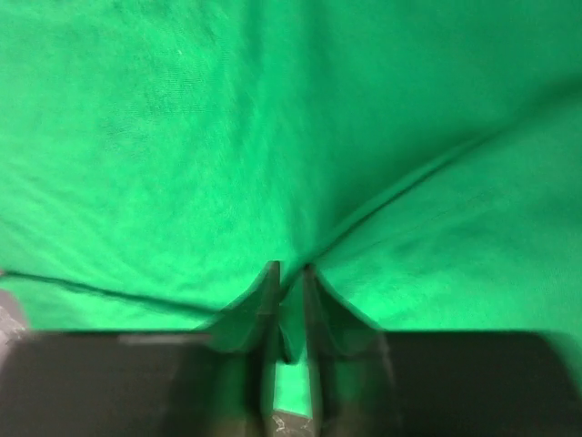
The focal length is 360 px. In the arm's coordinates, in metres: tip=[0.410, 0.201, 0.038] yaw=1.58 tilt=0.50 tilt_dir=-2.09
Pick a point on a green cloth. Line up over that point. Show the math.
Green cloth: at (191, 141)
Where the gripper would land: (311, 238)
Offset right in the image ≈ -0.060 m
Offset up in the image ≈ 0.039 m
Image right, in the arm's axes = (cos(yaw), sin(yaw)) = (cos(1.58), sin(1.58)) = (-0.009, 1.000)
Image up, in the arm's axes = (-sin(yaw), cos(yaw)) = (-1.000, -0.009)
Move = offset right · image right + offset up · image up = -0.060 · (-0.009, 1.000) + 0.039 · (-1.000, -0.009) = (-0.038, -0.060) m
Goal = tip + move = (0.410, 0.201) + (-0.038, -0.060) = (0.372, 0.141) m
Length of the move = √((-0.038)² + (-0.060)²) = 0.071 m
Lined up already (within 0.02 m)? 0.071 ≥ 0.02, so no
